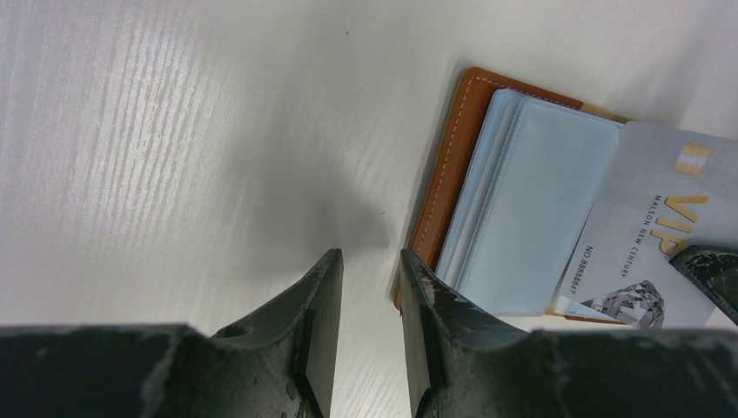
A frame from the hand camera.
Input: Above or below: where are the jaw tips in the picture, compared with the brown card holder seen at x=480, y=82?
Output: Below.
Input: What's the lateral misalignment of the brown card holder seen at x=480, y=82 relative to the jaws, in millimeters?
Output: 42 millimeters to the right.
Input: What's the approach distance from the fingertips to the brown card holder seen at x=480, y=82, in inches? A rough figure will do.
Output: 2 inches.
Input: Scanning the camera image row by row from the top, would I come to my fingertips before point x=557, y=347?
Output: Yes.
